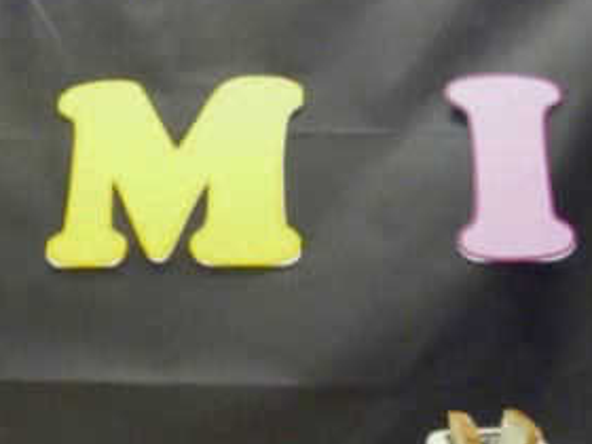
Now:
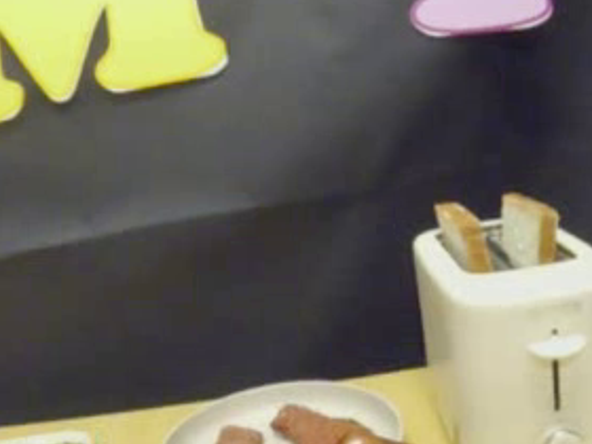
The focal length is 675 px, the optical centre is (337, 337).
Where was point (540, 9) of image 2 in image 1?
[565, 244]
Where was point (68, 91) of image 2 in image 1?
[164, 254]
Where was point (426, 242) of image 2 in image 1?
[436, 439]
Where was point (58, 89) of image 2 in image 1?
[156, 250]
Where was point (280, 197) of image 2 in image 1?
[324, 376]
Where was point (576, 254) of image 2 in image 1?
out of view
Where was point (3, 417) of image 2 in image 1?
out of view
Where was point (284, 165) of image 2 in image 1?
[333, 351]
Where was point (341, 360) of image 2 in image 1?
out of view
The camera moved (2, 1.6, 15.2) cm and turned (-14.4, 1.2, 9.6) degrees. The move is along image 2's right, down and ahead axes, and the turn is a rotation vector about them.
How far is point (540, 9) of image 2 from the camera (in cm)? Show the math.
Match in image 1: (565, 244)
Lens distortion: too large to triangulate
Depth by eye ≈ 69.2 cm
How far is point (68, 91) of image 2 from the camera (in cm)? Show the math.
Match in image 1: (164, 254)
Lens distortion: too large to triangulate
Depth by eye ≈ 69.0 cm
